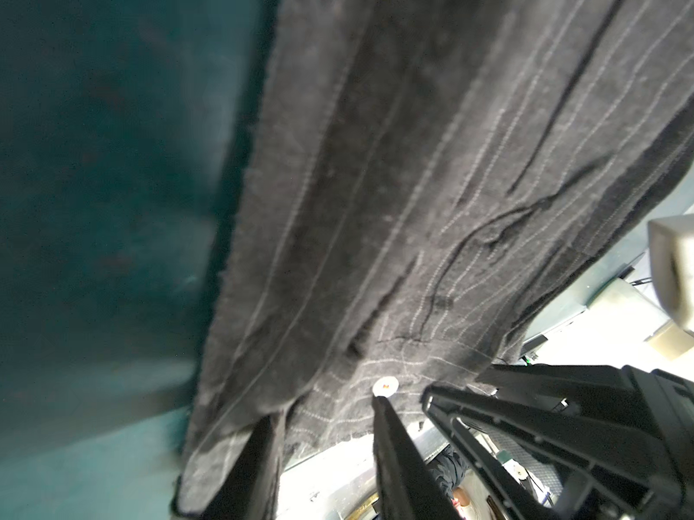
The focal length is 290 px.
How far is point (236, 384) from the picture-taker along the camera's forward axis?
0.076 meters

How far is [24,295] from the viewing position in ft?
0.135

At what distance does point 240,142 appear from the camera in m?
0.045

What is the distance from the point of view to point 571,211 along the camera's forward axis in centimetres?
11.0

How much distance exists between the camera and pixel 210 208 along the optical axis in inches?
1.93

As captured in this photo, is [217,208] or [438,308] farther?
[438,308]

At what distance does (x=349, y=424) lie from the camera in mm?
134

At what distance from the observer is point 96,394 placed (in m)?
0.061

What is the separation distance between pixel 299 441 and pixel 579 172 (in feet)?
0.440

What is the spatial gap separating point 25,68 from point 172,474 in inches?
4.76

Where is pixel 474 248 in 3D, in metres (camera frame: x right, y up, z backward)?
(0.040, 0.004, -0.095)

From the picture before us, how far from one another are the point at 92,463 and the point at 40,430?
0.076 ft

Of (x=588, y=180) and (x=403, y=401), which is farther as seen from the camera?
(x=403, y=401)

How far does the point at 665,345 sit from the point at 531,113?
564 millimetres

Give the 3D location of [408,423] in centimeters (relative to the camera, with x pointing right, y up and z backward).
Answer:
(3.7, -9.4, -18.5)

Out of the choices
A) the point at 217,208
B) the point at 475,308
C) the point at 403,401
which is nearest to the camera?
the point at 217,208

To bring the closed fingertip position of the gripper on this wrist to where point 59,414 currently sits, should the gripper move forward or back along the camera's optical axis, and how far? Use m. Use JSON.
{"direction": "back", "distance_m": 0.036}

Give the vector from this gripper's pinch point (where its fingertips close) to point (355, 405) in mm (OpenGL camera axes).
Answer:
(10, -8, -28)

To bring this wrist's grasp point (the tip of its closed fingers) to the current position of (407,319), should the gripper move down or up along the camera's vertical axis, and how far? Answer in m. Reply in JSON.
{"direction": "up", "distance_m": 0.030}

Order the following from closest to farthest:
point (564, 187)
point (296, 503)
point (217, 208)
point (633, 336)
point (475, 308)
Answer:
point (217, 208), point (564, 187), point (475, 308), point (296, 503), point (633, 336)

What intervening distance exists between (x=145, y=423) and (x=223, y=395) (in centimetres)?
2.2

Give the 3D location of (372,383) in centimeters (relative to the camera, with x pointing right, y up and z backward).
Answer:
(1.0, -4.7, -12.1)

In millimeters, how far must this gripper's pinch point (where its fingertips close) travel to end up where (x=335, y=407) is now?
16

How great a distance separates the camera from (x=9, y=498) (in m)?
0.066

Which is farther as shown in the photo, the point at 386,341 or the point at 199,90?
the point at 386,341

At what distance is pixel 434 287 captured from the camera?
0.323 feet

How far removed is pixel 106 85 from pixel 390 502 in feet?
0.330
